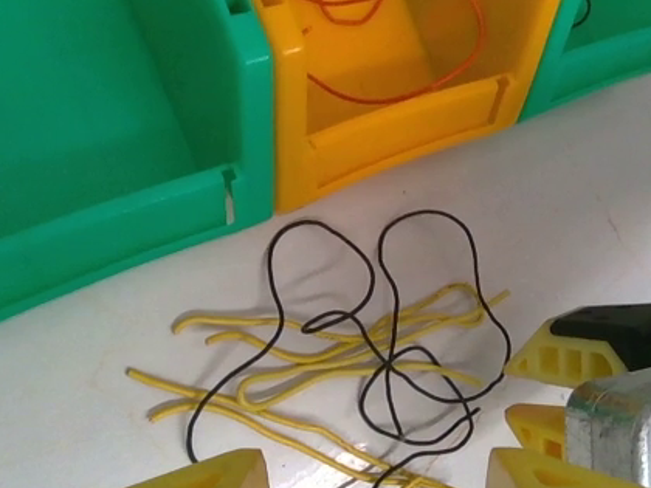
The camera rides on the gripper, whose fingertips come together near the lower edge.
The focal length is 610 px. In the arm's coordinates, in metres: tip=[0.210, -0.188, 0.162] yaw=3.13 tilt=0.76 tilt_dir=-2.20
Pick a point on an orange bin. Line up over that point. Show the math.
Orange bin: at (397, 115)
Where the gripper would land: (182, 404)
Error right in the picture ≈ 0.062 m
Error up in the picture ≈ 0.102 m
Picture right, in the arm's axes = (cos(yaw), sin(yaw)) = (cos(3.13), sin(3.13)) = (-1.000, 0.012)
Picture up, in the arm's axes = (-sin(yaw), cos(yaw)) = (-0.012, -1.000)
Move = error right · picture right + error up · picture up = 0.062 · (-1.000, 0.012) + 0.102 · (-0.012, -1.000) = (-0.063, -0.101) m
Goal = tip + move = (0.210, -0.188) + (-0.063, -0.101) = (0.147, -0.289) m
Length of the move = √((-0.063)² + (-0.101)²) = 0.119 m
Lined up before the move (within 0.02 m)? 0.119 ≥ 0.02, so no
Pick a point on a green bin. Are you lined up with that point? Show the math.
Green bin: at (41, 84)
Where the gripper would land: (182, 404)
Error right in the picture ≈ -0.052 m
Error up in the picture ≈ 0.109 m
Picture right, in the arm's axes = (cos(yaw), sin(yaw)) = (cos(3.13), sin(3.13)) = (-1.000, 0.012)
Picture up, in the arm's axes = (-sin(yaw), cos(yaw)) = (-0.012, -1.000)
Move = error right · picture right + error up · picture up = -0.052 · (-1.000, 0.012) + 0.109 · (-0.012, -1.000) = (0.051, -0.110) m
Goal = tip + move = (0.210, -0.188) + (0.051, -0.110) = (0.261, -0.298) m
Length of the move = √(0.051² + (-0.110)²) = 0.121 m
Lined up (within 0.02 m)? 0.121 ≥ 0.02, so no
